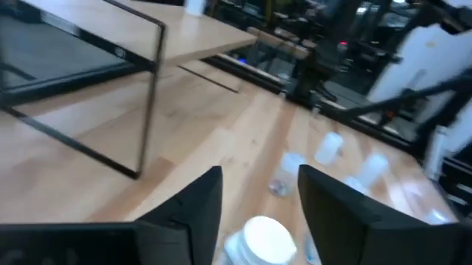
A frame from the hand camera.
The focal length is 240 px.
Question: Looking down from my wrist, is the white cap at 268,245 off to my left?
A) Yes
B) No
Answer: B) No

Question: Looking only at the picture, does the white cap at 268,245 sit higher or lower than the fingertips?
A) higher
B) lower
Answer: B) lower

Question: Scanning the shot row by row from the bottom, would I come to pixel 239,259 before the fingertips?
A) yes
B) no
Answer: A) yes

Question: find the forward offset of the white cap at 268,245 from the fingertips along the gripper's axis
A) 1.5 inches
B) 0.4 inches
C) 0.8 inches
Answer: A) 1.5 inches

